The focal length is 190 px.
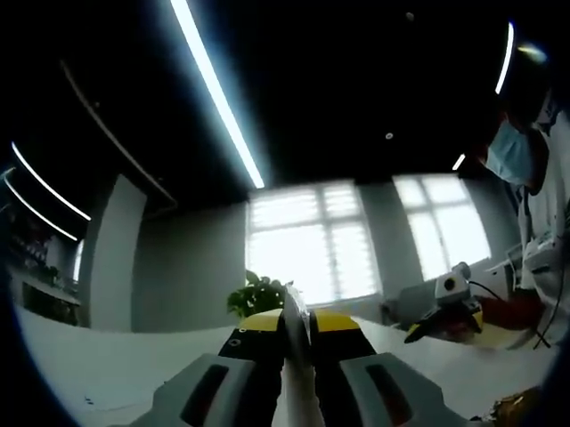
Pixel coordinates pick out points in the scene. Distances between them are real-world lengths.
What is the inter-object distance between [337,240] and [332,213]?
1.379 feet

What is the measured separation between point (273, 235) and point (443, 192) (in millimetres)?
3139

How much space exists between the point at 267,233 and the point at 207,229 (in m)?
0.988

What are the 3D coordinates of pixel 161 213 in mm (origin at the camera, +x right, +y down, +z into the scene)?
(-2545, -225, 2994)

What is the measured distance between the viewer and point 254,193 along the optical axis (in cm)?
300.8

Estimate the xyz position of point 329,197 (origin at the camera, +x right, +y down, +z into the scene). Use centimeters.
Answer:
(55.3, -41.0, 284.5)

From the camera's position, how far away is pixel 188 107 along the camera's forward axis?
5.153 feet

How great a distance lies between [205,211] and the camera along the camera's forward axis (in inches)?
113.84

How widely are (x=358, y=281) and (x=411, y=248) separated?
94.0 cm

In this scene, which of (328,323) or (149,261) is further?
(149,261)

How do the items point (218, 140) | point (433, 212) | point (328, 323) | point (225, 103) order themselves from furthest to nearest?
point (433, 212), point (218, 140), point (225, 103), point (328, 323)

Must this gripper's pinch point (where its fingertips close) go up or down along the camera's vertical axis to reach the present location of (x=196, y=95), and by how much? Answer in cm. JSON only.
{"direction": "up", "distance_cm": 143.6}

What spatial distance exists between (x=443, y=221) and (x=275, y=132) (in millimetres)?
2955

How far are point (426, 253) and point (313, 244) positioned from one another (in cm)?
169.8

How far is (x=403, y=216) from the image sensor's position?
8.339 ft

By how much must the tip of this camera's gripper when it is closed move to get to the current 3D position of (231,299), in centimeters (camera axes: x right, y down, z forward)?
(-31.9, 33.2, 75.5)

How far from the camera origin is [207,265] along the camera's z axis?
2.467 meters

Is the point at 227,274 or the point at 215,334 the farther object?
the point at 227,274

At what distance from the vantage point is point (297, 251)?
2513 millimetres

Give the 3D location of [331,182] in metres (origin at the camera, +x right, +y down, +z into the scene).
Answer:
(0.613, -0.678, 2.970)

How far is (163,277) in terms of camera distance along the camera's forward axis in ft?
8.031

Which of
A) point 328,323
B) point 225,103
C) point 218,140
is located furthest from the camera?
point 218,140

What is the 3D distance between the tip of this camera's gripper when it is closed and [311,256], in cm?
238.0

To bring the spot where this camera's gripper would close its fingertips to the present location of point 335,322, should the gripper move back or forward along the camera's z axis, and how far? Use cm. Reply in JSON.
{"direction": "back", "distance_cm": 3.5}

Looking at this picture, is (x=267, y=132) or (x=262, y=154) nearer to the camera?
(x=267, y=132)

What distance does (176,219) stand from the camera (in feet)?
9.547

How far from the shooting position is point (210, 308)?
2.189 metres
